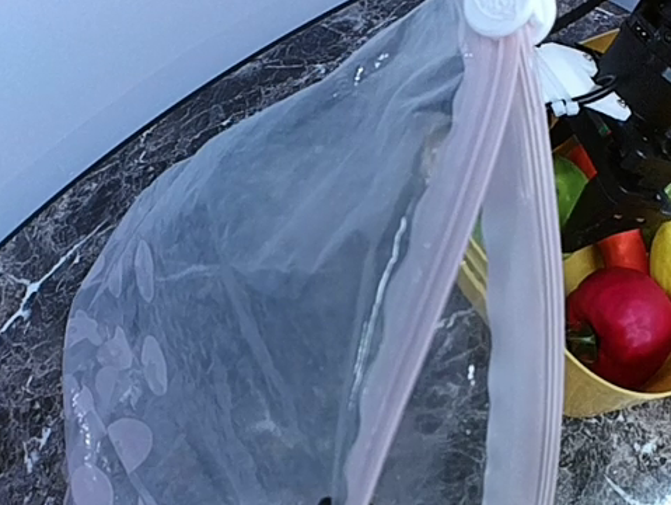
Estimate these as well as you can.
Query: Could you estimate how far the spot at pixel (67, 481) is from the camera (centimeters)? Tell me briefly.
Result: Along the camera's viewing axis, the spot at pixel (67, 481) is 30.6 cm out.
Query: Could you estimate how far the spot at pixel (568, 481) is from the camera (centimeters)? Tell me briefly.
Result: Along the camera's viewing axis, the spot at pixel (568, 481) is 26.3 cm out.
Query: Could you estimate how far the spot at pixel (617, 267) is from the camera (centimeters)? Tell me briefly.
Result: Along the camera's viewing axis, the spot at pixel (617, 267) is 26.1 cm out.
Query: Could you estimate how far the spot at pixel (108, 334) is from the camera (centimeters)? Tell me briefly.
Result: Along the camera's viewing axis, the spot at pixel (108, 334) is 35.6 cm out.
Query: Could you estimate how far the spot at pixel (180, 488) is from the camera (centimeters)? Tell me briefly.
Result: Along the camera's viewing axis, the spot at pixel (180, 488) is 29.9 cm out.
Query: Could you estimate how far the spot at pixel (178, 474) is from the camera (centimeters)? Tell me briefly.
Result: Along the camera's viewing axis, the spot at pixel (178, 474) is 30.3 cm out.
